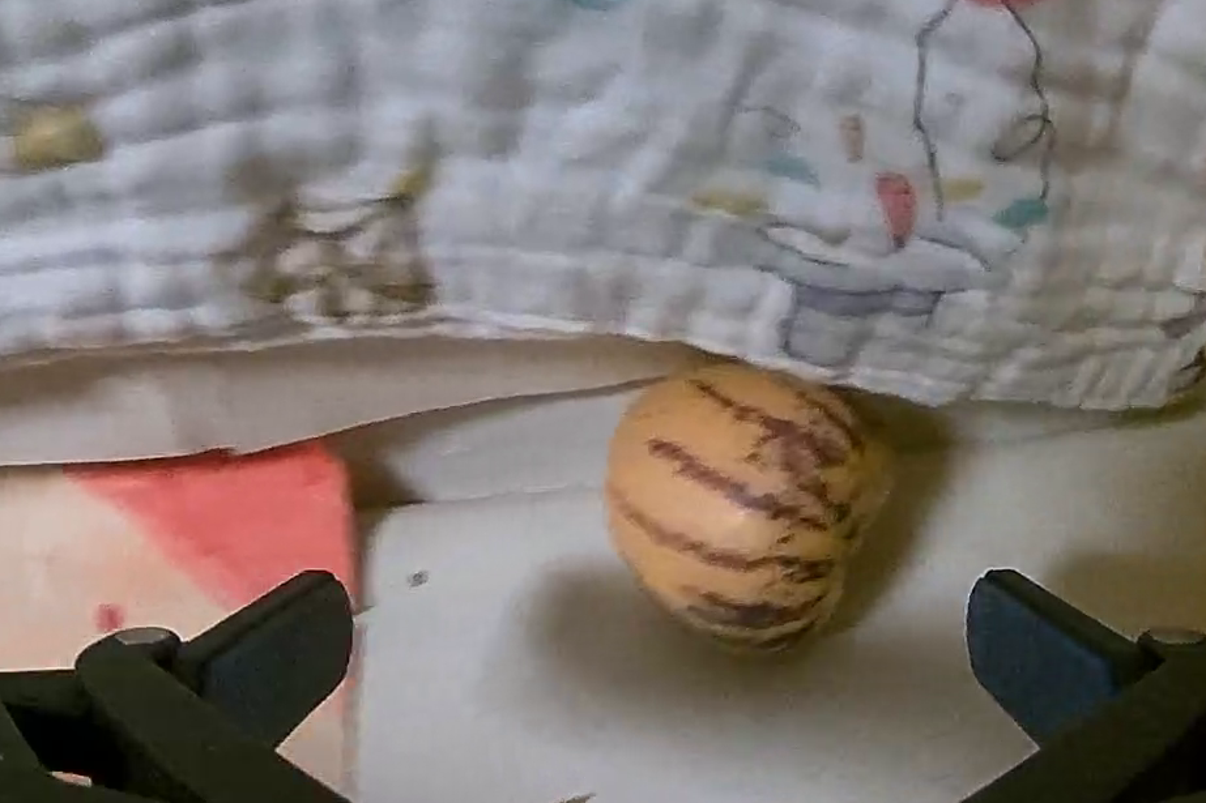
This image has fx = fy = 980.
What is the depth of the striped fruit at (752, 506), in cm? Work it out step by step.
Actual size ≈ 4.7 cm
Endpoints: (611, 445), (852, 550)
Size in pixels = √((852 - 611)² + (550 - 445)²) = 263 px
Distance = focal length · actual size / size in pixels = 980 · 4.7 / 263 = 17.5 cm
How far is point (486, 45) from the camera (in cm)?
12.1
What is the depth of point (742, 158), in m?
0.131
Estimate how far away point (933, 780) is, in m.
0.162
